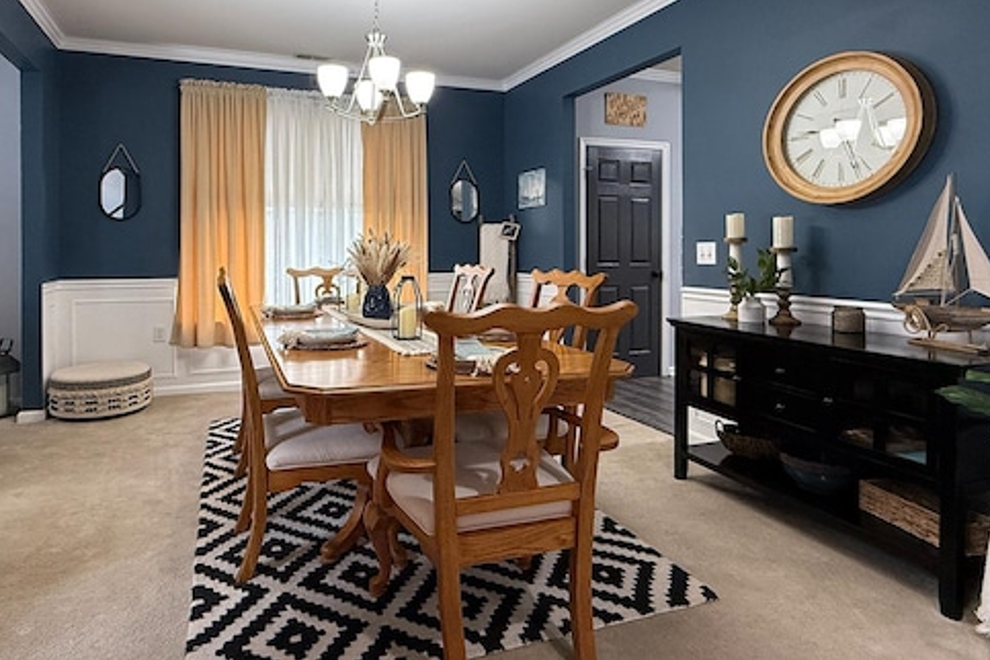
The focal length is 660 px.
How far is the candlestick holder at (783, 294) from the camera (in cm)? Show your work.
Endpoints: (780, 248), (785, 330)
Actual size ≈ 35.5 cm
Size in pixels = √((785 - 780)² + (330 - 248)²) = 82 px
Depth = focal length × actual size / size in pixels = 660 × 35.5 / 82 = 285.7 cm
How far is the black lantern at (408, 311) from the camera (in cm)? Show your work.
Endpoints: (408, 274), (409, 340)
Actual size ≈ 25.9 cm
Size in pixels = √((409 - 408)² + (340 - 274)²) = 66 px
Depth = focal length × actual size / size in pixels = 660 × 25.9 / 66 = 259.0 cm
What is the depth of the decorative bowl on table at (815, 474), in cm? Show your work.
Endpoints: (779, 461), (851, 479)
Actual size ≈ 28.8 cm
Size in pixels = √((851 - 779)² + (479 - 461)²) = 74 px
Depth = focal length × actual size / size in pixels = 660 × 28.8 / 74 = 256.9 cm
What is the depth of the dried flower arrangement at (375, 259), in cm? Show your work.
Endpoints: (348, 253), (409, 253)
Actual size ≈ 27.8 cm
Size in pixels = 409 - 348 = 61 px
Depth = focal length × actual size / size in pixels = 660 × 27.8 / 61 = 300.8 cm
